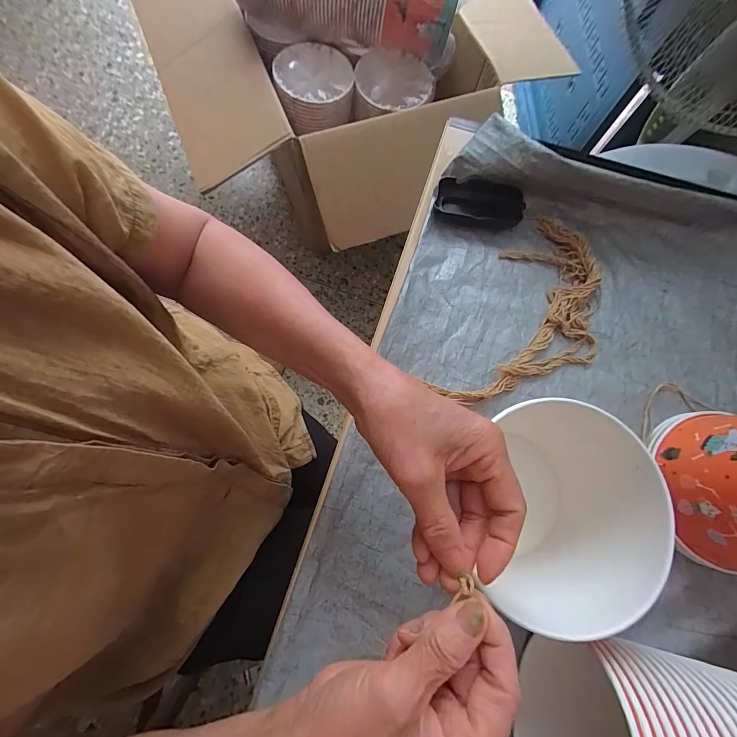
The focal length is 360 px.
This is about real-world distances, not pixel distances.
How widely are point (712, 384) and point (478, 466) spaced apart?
0.41 metres

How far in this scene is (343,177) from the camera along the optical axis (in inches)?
29.84

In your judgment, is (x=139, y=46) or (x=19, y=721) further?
(x=139, y=46)

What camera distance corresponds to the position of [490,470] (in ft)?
0.72

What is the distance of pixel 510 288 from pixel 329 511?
342 millimetres

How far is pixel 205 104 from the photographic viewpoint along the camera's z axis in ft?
2.46

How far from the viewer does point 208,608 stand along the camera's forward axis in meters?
0.35

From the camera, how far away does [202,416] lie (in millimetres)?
281

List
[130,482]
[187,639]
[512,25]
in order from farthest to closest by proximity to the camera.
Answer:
[512,25] → [187,639] → [130,482]

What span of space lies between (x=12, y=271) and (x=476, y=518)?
0.931 ft

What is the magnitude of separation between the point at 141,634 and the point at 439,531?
0.32 m

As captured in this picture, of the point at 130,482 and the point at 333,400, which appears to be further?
the point at 333,400

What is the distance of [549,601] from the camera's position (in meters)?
0.28

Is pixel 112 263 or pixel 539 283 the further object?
pixel 539 283

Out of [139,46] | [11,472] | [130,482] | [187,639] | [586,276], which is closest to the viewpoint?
[11,472]

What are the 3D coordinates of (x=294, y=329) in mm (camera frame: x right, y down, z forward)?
(-54, -28, 262)

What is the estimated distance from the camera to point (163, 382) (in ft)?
0.80

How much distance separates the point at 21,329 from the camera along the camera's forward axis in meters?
0.18

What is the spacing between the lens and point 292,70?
2.332ft

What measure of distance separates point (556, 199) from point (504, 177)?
8.2 centimetres

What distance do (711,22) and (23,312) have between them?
1.17 m

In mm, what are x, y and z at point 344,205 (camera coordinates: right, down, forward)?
(-51, -353, 778)

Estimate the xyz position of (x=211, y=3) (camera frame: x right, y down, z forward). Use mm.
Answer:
(-318, -739, 729)
